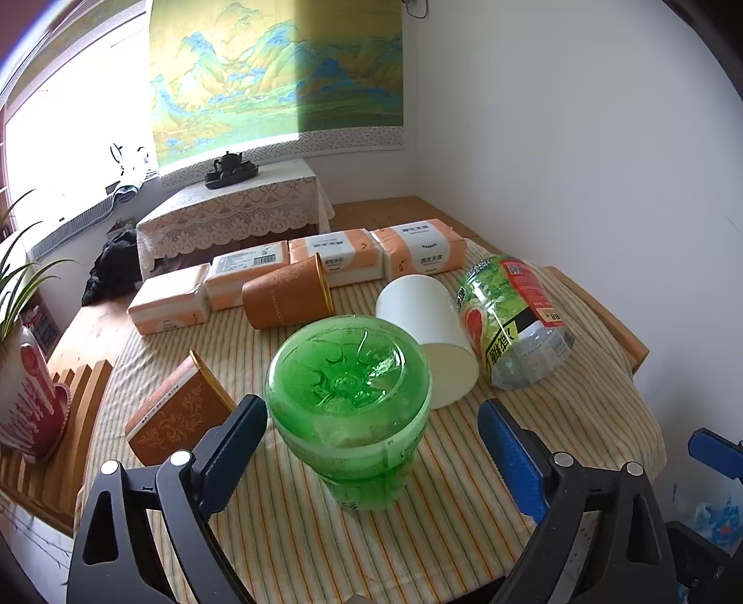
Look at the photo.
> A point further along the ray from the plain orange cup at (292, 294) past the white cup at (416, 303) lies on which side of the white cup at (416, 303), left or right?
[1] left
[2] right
[2] right
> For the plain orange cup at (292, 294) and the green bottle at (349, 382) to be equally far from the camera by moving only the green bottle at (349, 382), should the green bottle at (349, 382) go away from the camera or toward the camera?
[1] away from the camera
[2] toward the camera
[1] away from the camera
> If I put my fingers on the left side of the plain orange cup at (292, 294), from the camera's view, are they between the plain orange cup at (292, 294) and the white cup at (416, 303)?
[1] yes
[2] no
[2] no
